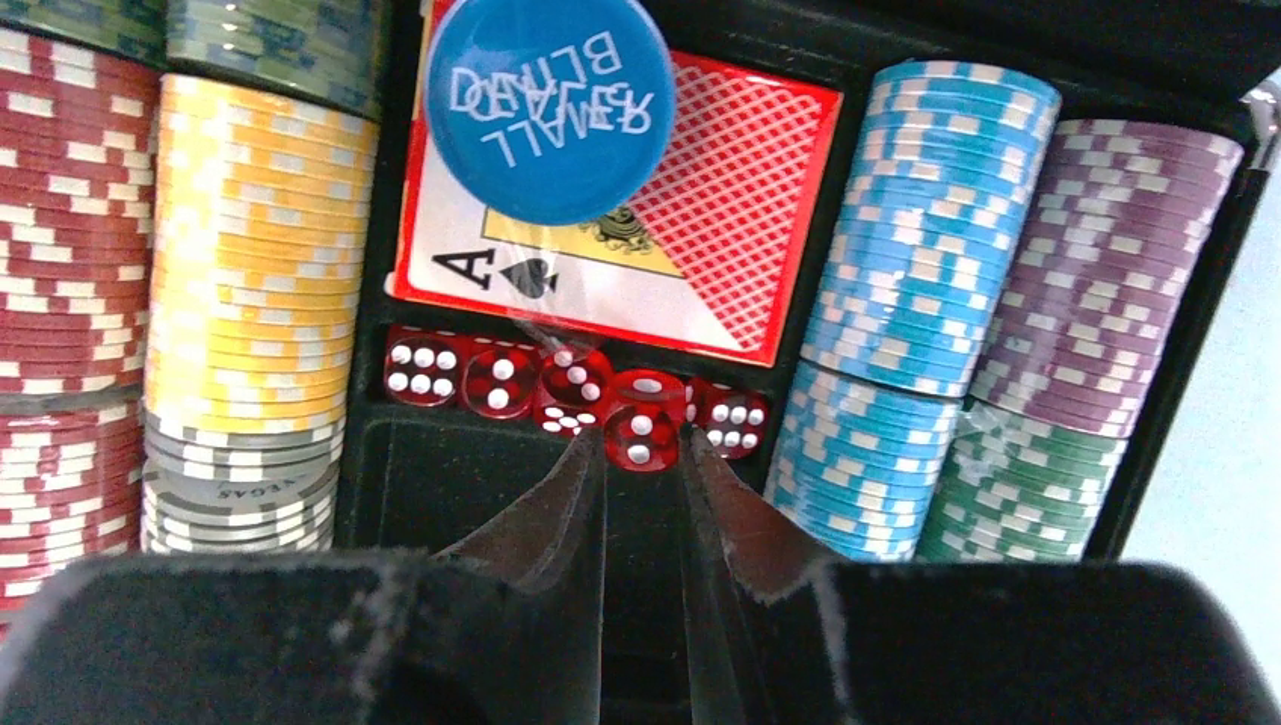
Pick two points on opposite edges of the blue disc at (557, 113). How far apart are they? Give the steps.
True size ≈ 4.9 cm
Edges: (426, 113), (674, 113)
Size in the image = 674 - 426 = 248 px
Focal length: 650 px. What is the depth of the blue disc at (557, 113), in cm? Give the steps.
Distance from the camera = focal length * true size / size in the image = 650 * 4.9 / 248 = 12.8 cm
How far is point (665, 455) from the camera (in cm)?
15.3
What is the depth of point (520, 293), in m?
0.149
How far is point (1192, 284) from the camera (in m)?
0.155
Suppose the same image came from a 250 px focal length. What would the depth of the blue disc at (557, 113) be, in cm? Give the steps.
Distance from the camera = focal length * true size / size in the image = 250 * 4.9 / 248 = 4.9 cm
